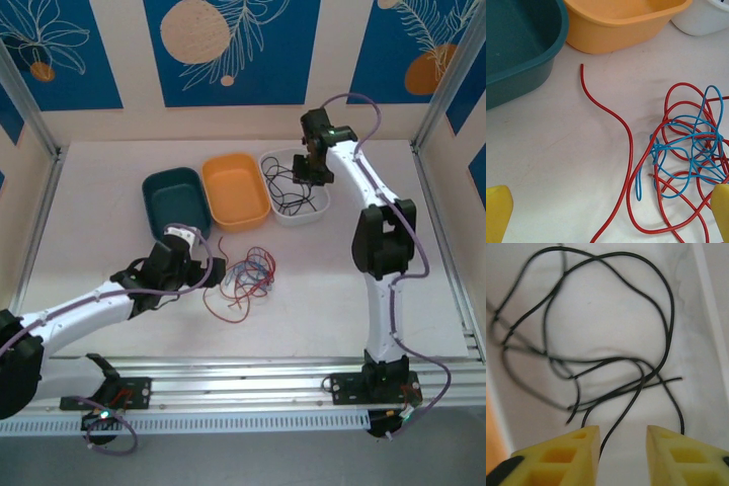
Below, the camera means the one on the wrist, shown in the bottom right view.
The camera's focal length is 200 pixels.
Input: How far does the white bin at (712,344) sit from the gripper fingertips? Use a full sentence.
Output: Right now, the white bin at (712,344) is 0.080 meters from the gripper tips.
